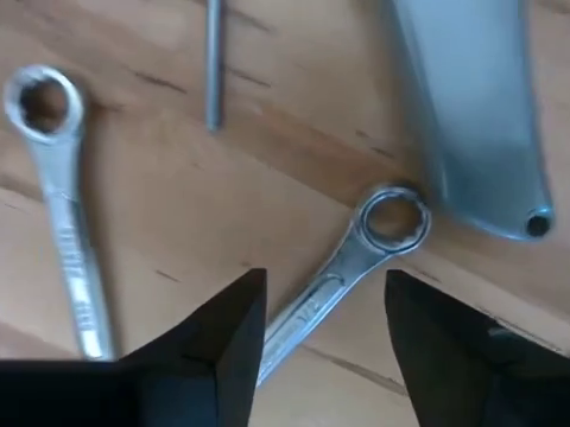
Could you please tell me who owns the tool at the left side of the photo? I'm afraid the photo can't tell me who owns it.
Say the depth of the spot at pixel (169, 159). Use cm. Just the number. 10.9
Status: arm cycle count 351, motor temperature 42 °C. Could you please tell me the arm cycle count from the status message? The arm cycle count is 351.
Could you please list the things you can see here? I can see two wrenches, a thin metal rod, a grey handle-like object with a small hole, a wooden surface and black gripper fingers.
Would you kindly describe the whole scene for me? Several metal tools lie on a light brown wooden surface with darker streaks in the grain. Two wrenches with ring-shaped ends are in view, along with a thin metal rod and a wider grey handle-like object. The black fingers of a gripper reach in from the bottom edge, and the picture is slightly blurry.
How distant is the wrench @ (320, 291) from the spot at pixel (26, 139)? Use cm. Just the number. 9.6
